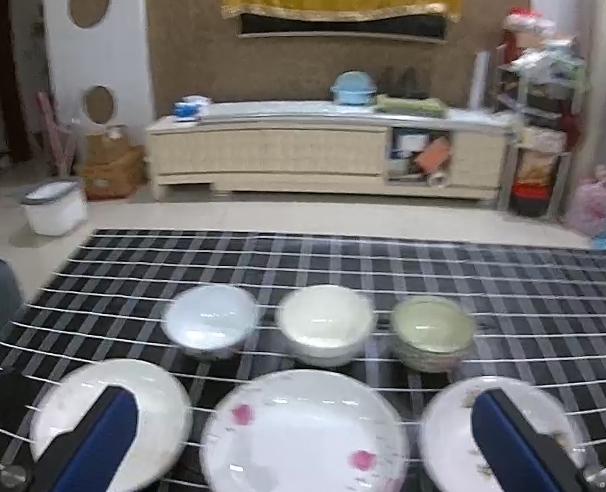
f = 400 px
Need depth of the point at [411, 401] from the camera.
0.415 m.
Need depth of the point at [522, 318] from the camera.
0.531 m.
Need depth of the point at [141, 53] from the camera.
1.937 m.
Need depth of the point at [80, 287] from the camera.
0.603 m.
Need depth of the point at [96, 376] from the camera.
0.410 m.
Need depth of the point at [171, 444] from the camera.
0.354 m.
